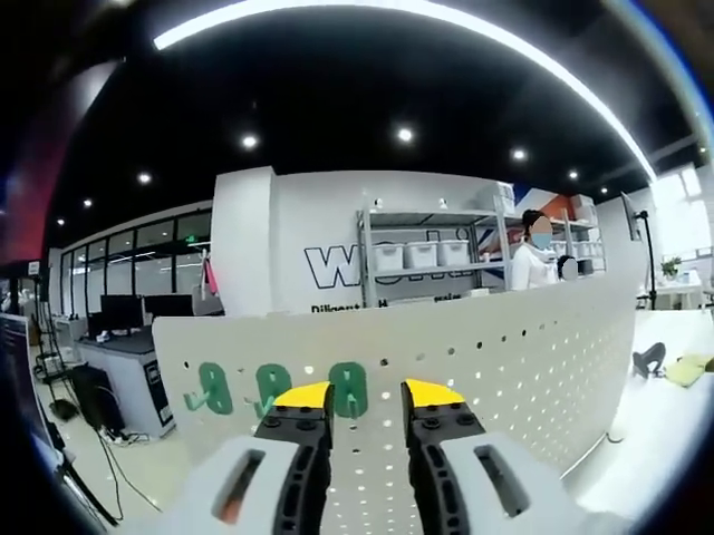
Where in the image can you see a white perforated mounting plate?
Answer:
column 491, row 358
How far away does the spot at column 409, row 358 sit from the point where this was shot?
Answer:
~15.6 centimetres
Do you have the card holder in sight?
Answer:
No
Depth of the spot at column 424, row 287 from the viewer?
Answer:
~268.3 centimetres
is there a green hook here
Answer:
Yes
